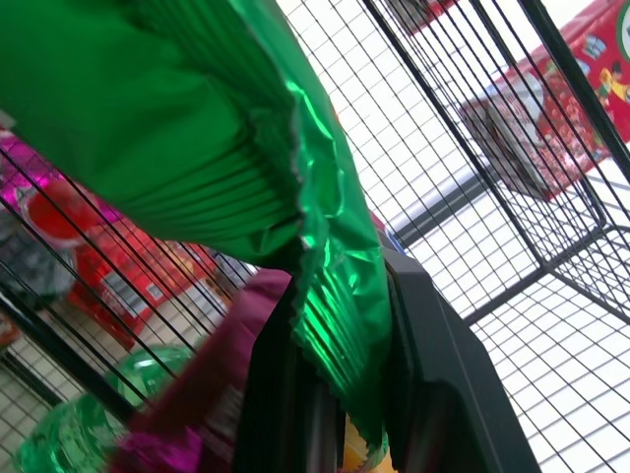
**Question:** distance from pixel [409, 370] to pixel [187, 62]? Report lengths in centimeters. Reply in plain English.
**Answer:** Straight line: 5.9 cm.

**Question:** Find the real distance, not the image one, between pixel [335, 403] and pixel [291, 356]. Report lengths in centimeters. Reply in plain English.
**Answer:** About 1.0 cm.

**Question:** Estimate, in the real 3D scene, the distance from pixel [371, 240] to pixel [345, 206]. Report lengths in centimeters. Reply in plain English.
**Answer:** About 0.8 cm.

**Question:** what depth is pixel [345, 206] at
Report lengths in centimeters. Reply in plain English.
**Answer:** Roughly 6.3 cm from the viewpoint.

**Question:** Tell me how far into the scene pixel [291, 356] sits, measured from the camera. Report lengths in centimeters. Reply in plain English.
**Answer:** Roughly 5.9 cm from the viewpoint.

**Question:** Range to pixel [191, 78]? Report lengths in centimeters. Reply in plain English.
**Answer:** 6.3 cm, roughly.

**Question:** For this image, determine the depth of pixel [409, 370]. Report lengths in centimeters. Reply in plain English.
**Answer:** Approximately 5.8 cm.

